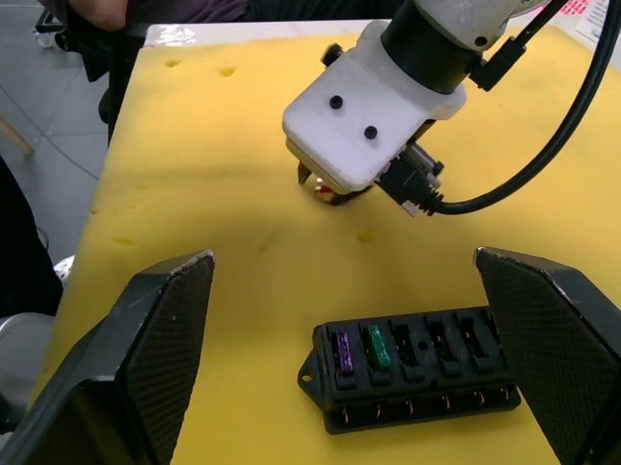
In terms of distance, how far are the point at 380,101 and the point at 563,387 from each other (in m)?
0.136

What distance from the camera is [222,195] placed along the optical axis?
27.6 cm

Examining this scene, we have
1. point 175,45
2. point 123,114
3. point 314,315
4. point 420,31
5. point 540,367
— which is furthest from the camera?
point 175,45

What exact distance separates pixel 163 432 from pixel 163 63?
1.366ft

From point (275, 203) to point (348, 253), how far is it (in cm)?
6.5

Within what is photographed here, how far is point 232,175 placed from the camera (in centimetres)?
29.0

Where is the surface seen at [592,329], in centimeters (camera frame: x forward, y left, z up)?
(6.2, -4.6, -1.6)

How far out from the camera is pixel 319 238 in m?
0.254

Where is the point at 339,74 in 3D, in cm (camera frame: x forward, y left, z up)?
(17.4, -1.3, 7.1)

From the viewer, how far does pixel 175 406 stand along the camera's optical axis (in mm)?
73

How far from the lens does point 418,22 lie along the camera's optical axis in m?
0.168

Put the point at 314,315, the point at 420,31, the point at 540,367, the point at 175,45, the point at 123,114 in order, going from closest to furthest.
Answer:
the point at 540,367 < the point at 420,31 < the point at 314,315 < the point at 123,114 < the point at 175,45

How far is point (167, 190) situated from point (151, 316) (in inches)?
9.06

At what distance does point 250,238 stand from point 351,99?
0.116m

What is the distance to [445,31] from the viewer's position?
162 mm

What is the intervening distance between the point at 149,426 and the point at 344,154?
13.0 cm

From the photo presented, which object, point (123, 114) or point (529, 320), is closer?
point (529, 320)

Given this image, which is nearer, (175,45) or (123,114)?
(123,114)

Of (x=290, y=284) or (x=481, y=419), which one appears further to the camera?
(x=290, y=284)

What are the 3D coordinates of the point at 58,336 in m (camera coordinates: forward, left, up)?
(0.204, 0.134, -0.055)

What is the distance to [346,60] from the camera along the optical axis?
17.6 centimetres

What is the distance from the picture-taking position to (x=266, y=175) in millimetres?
291

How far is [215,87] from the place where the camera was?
14.75 inches
